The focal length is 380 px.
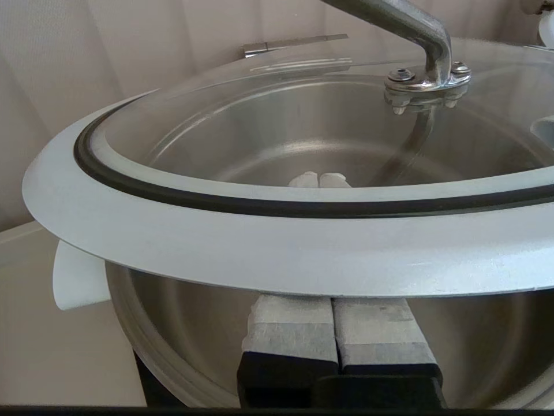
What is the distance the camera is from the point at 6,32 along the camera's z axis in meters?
0.324

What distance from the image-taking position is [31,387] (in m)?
0.294

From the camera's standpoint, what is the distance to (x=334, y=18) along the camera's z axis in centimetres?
43.5

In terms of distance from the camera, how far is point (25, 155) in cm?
38.8

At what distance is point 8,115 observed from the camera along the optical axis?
0.360 metres

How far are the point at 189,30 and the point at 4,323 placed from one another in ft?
1.051

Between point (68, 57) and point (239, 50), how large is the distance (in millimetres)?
166

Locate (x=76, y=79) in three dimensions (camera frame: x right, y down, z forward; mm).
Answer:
(-191, -122, 367)

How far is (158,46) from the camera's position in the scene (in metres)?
0.380

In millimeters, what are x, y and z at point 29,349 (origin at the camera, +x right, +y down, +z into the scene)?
(-205, 118, 316)

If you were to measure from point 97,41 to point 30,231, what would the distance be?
0.196m

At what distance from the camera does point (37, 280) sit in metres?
0.365

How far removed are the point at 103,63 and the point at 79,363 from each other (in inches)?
10.65

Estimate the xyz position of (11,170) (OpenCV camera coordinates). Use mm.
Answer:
(-269, -38, 390)

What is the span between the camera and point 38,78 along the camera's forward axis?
0.353 m

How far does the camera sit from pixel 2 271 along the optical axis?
0.374 metres
